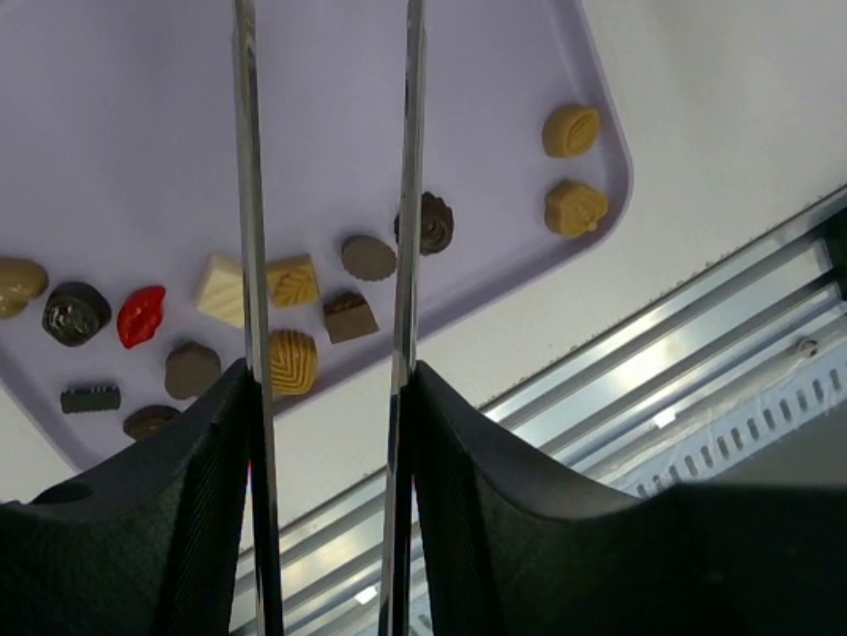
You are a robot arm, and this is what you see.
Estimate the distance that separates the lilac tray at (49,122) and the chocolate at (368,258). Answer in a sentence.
The segment joining the lilac tray at (49,122) and the chocolate at (368,258) has a length of 14.7 cm.
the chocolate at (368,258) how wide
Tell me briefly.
The chocolate at (368,258) is roughly 2.4 cm across.
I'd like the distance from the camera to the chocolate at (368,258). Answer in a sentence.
Looking through the camera, the chocolate at (368,258) is about 28.0 cm away.
